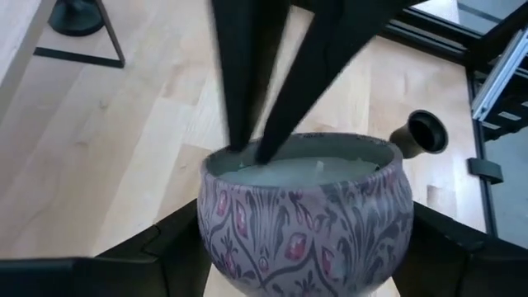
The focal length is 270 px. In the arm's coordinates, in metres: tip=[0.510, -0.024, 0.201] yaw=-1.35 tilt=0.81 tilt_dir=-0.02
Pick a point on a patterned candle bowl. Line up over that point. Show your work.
Patterned candle bowl: at (305, 223)
Where the gripper would land: (229, 244)
Error right in the picture ≈ -0.014 m (measured in the arm's xy plane; from this camera angle, the point appears right of the landing spot)
Error up in the picture ≈ -0.019 m (measured in the arm's xy plane; from this camera angle, the point appears above the landing spot)
Picture right, in the arm's axes = (cos(yaw), sin(yaw)) = (cos(-1.35), sin(-1.35)) = (0.219, -0.976)
Picture up, in the arm's axes = (-sin(yaw), cos(yaw)) = (0.976, 0.219)
Move = error right × picture right + error up × picture up = -0.014 × (0.219, -0.976) + (-0.019) × (0.976, 0.219) = (-0.022, 0.010) m
New position = tip + move = (0.510, -0.024) + (-0.022, 0.010) = (0.488, -0.014) m
Distance to move = √((-0.022)² + 0.010²) = 0.024 m
Already lined up (within 0.02 m)? 0.024 ≥ 0.02, so no
